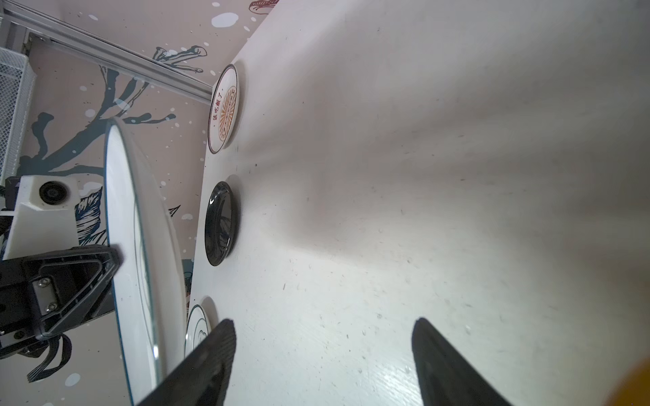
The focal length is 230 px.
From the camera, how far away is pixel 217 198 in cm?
45.4

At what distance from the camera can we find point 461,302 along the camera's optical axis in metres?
0.140

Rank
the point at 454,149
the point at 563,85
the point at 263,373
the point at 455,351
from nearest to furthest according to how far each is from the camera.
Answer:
1. the point at 455,351
2. the point at 563,85
3. the point at 454,149
4. the point at 263,373

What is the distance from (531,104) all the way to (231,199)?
398mm

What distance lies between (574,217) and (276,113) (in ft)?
1.066

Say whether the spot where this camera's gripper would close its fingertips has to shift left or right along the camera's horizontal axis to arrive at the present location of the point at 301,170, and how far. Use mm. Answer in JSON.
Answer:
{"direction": "left", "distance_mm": 27}

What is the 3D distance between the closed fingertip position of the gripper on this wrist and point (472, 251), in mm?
103

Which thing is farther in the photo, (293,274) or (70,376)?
(70,376)

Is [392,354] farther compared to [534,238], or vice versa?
[392,354]

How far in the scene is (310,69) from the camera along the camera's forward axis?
0.939 feet

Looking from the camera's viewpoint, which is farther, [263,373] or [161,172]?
[161,172]

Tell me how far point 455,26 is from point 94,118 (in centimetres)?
73.5

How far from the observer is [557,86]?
4.64 inches

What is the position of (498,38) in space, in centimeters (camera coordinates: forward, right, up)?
(14.0, 10.7, 9.3)

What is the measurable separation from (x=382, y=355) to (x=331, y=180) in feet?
0.489

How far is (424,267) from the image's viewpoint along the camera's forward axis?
158mm

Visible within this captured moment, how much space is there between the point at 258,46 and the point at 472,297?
1.568 ft

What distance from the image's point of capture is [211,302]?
0.461 m

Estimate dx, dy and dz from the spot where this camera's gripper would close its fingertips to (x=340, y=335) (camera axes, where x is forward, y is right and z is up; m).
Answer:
(0.112, 0.016, -0.065)

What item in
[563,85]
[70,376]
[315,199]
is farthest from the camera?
[70,376]

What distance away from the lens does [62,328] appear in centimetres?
19.3

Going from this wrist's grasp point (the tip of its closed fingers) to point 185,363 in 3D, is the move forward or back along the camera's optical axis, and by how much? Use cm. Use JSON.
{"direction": "back", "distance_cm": 2.5}

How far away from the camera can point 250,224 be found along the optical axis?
367mm

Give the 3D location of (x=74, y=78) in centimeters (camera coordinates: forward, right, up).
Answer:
(51.3, -56.2, 25.6)

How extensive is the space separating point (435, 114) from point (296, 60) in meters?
0.227

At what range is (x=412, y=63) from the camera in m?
0.181

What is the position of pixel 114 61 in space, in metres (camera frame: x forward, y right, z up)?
(0.541, -0.498, 0.308)
